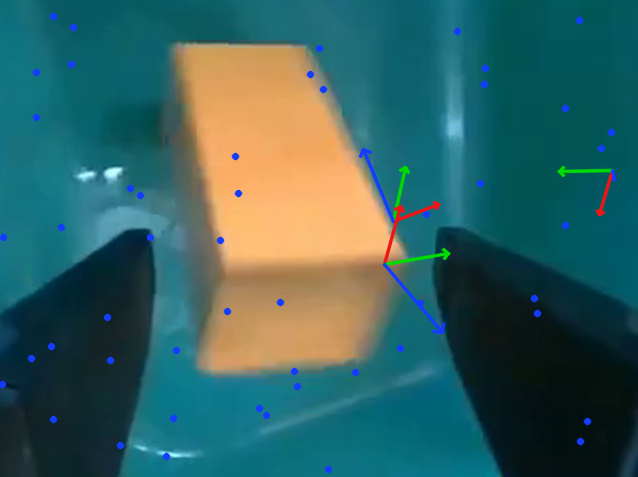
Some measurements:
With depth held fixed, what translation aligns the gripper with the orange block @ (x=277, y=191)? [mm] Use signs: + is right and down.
(-5, -14)
